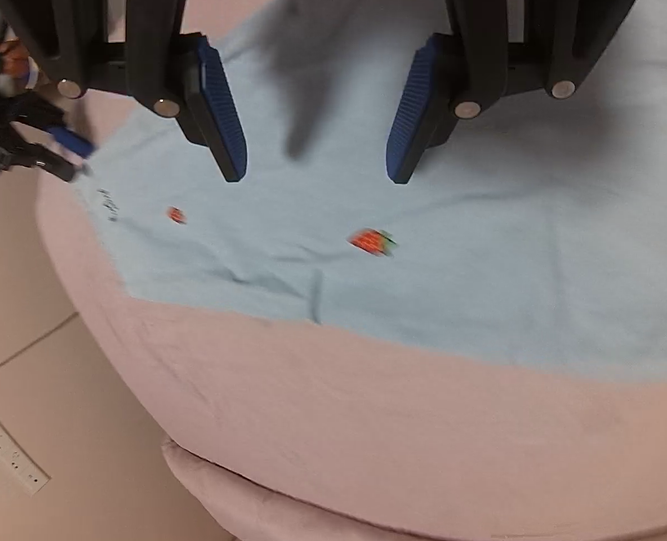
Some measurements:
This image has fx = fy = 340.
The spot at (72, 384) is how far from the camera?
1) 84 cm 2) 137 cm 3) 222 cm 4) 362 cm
1
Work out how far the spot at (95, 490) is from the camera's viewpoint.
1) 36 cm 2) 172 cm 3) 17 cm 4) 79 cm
4
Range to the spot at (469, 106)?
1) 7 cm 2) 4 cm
1
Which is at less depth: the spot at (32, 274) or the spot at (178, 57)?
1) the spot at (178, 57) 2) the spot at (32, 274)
1
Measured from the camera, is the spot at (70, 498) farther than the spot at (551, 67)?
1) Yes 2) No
1
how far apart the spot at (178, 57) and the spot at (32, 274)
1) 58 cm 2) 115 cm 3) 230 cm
2
